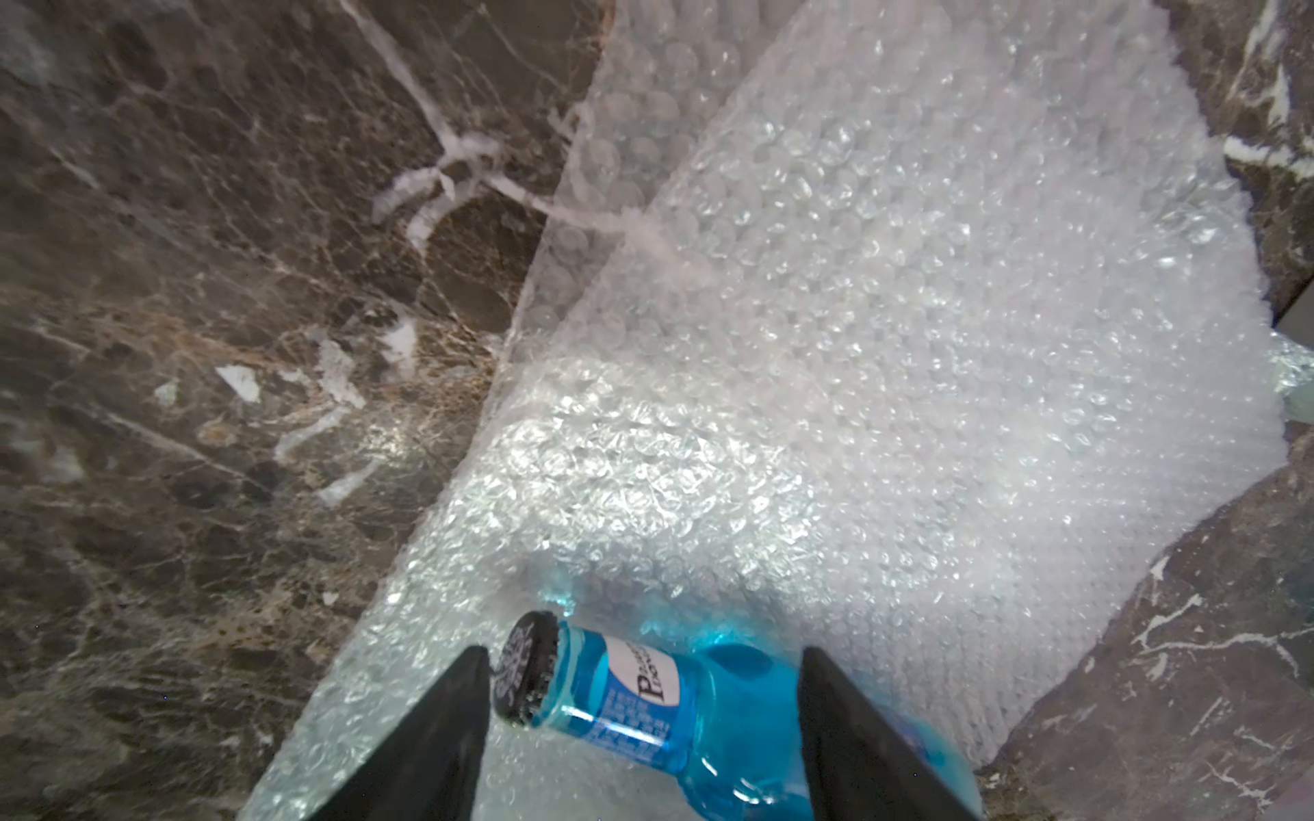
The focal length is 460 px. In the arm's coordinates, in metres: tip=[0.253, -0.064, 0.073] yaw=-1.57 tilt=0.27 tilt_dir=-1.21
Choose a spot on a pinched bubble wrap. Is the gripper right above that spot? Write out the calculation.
Pinched bubble wrap: pixel (873, 420)
Spot straight below the gripper: (595, 502)
Error right in the picture ≈ 0.101 m
Error up in the picture ≈ 0.017 m
Picture right, in the arm's axes = (cos(yaw), sin(yaw)) = (cos(-1.57), sin(-1.57)) = (0.001, -1.000)
Picture up, in the arm's axes = (-sin(yaw), cos(yaw)) = (1.000, 0.001)
Move = error right × picture right + error up × picture up = 0.101 × (0.001, -1.000) + 0.017 × (1.000, 0.001) = (0.017, -0.101) m
New position = tip + move = (0.253, -0.064) + (0.017, -0.101) = (0.270, -0.165) m
Distance to move = √(0.017² + (-0.101)²) = 0.102 m
Lined up (within 0.02 m)? 0.102 ≥ 0.02, so no
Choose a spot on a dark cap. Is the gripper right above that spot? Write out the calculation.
Dark cap: pixel (527, 665)
Spot straight below the gripper: (595, 502)
Error right in the picture ≈ -0.025 m
Error up in the picture ≈ -0.024 m
Picture right, in the arm's axes = (cos(yaw), sin(yaw)) = (cos(-1.57), sin(-1.57)) = (0.001, -1.000)
Picture up, in the arm's axes = (-sin(yaw), cos(yaw)) = (1.000, 0.001)
Move = error right × picture right + error up × picture up = -0.025 × (0.001, -1.000) + (-0.024) × (1.000, 0.001) = (-0.024, 0.025) m
New position = tip + move = (0.253, -0.064) + (-0.024, 0.025) = (0.229, -0.039) m
Distance to move = √((-0.024)² + 0.025²) = 0.035 m
Lined up (within 0.02 m)? 0.035 ≥ 0.02, so no
